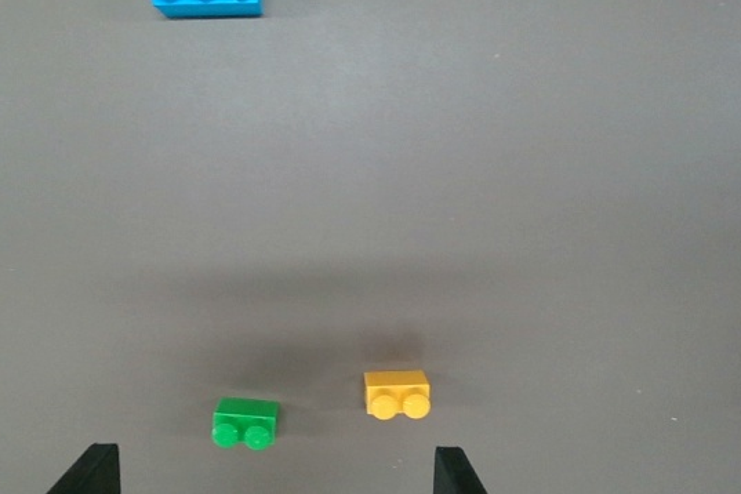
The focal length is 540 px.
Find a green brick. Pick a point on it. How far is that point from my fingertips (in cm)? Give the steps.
Where the fingertips would meet: pixel (279, 459), depth ≈ 16.4 cm
Green brick: pixel (243, 420), depth ≈ 53.7 cm
Forward = object depth - fingertip depth = 53.7 - 16.4 = 37.3 cm
Right of the fingertips ≈ -6.0 cm
Down from the fingertips ≈ 10.2 cm
Distance = √(forward² + right² + down²) = √(37.3² + (-6.0)² + 10.2²) = 39.1 cm
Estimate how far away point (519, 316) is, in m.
0.556
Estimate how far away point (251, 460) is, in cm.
58.8
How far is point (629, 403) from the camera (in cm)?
57.3
